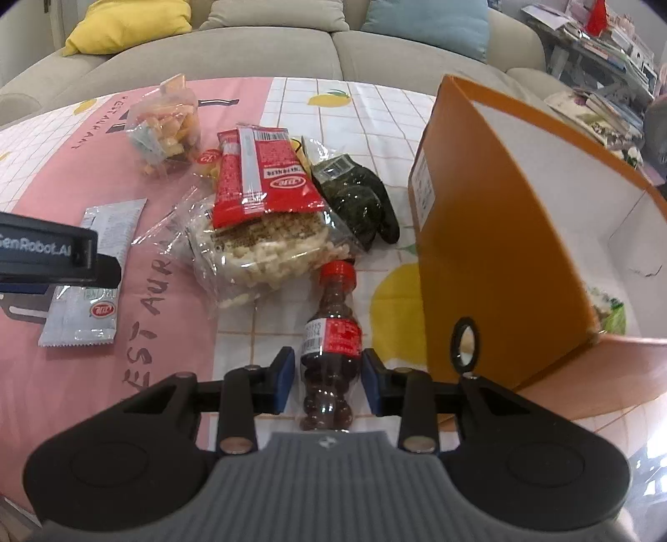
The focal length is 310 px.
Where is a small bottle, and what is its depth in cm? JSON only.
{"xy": [332, 337], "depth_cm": 13.7}
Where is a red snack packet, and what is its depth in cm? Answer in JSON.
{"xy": [262, 176], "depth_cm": 18.6}
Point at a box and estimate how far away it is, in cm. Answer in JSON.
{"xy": [524, 213], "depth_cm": 10.1}
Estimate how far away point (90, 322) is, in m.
0.153
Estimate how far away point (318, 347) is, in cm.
13.5
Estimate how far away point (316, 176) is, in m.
0.224
